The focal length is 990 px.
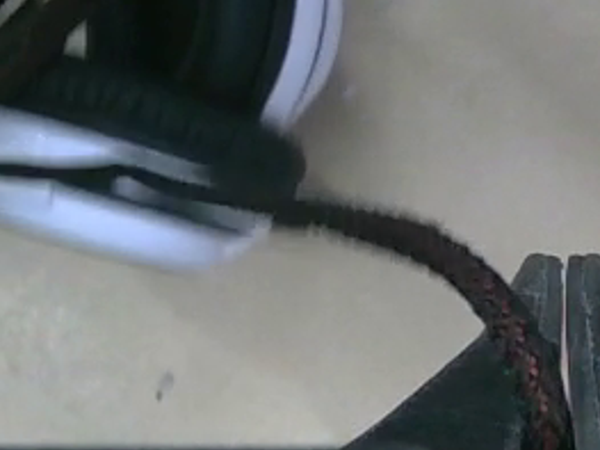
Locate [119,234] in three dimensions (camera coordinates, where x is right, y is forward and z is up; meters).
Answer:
(-0.051, 0.325, -0.002)

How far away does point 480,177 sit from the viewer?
404mm

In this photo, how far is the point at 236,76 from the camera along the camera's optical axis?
1.064 feet

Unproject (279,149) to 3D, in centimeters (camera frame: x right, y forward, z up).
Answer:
(-0.5, 32.8, 2.4)

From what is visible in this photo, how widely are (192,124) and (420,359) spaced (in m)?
0.150

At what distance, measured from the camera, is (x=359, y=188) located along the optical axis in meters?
0.413

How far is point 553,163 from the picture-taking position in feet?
1.310

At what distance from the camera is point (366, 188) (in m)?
0.412

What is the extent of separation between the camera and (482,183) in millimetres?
404

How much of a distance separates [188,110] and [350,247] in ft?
0.397

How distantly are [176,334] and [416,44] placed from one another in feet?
0.493

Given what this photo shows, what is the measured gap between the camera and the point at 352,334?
0.412 m

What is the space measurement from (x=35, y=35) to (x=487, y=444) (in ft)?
0.821

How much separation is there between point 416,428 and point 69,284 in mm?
360

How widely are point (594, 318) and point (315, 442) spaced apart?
12.44 inches

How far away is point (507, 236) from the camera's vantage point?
0.402 metres

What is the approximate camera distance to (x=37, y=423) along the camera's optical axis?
1.417ft

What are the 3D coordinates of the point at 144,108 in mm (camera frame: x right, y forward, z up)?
(-42, 308, 34)
